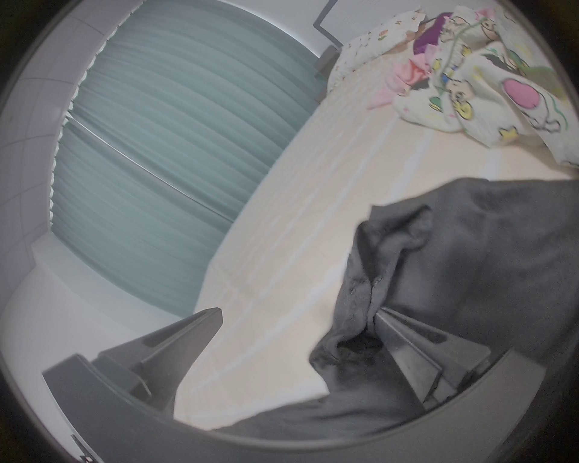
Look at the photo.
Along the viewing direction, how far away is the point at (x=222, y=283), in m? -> 0.489 m.
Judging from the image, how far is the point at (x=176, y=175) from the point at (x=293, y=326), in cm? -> 147.6 cm.
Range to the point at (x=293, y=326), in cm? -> 15.5 cm.
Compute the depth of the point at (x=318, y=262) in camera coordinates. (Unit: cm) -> 17.8 cm.
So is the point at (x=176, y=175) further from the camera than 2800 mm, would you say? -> No.
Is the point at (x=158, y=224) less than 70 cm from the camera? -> No.
